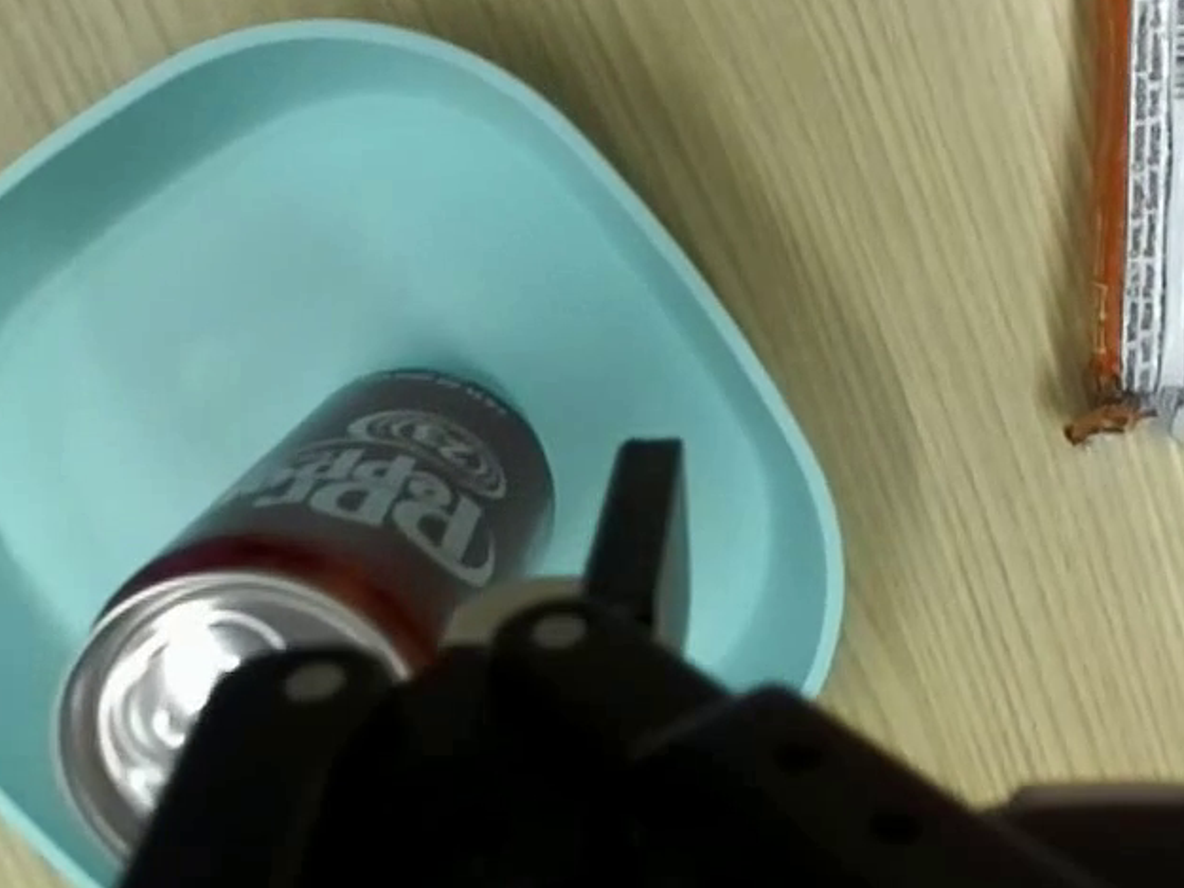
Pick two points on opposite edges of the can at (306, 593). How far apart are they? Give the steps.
Physical size ~ 10.8 cm
Opposite edges: (72, 804), (512, 409)
Size in the image = sqrt((512 - 72)**2 + (804 - 409)**2) = 591 px
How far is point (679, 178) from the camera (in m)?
0.290
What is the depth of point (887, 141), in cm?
28.8
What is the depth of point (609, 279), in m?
0.291
